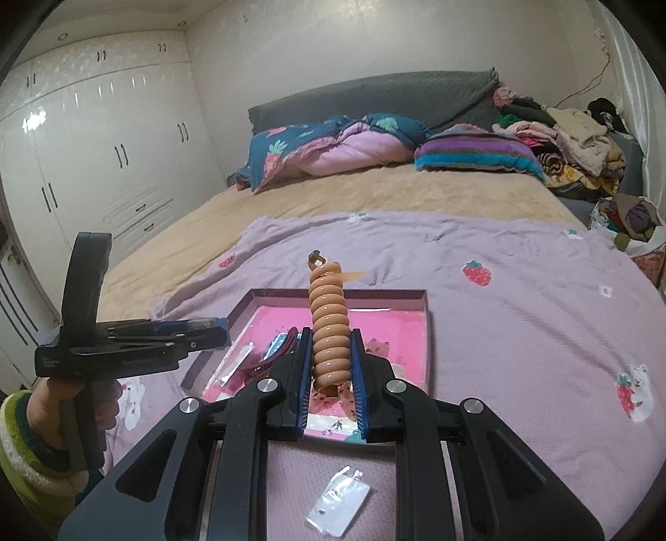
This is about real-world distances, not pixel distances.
Find the distance between the spot at pixel x=510, y=116 and the spot at pixel x=140, y=142. Around 297.9cm.
Find the distance between the spot at pixel x=502, y=397 and the spot at pixel x=466, y=161. Around 102.1cm.
Find the distance between the spot at pixel x=373, y=459 and the spot at pixel x=485, y=465. Around 21.4cm.
The spot at pixel x=466, y=161 vs the spot at pixel x=502, y=397: how much deeper into the scene is the first? Around 70.4cm.
camera to the spot at pixel x=373, y=459 distance pls Around 20.4cm.
Of the spot at pixel x=428, y=123 and the spot at pixel x=510, y=116, is the latter farther from the camera? Reply YES or NO. NO.
Which is closer: the spot at pixel x=485, y=465, the spot at pixel x=140, y=142? The spot at pixel x=485, y=465.
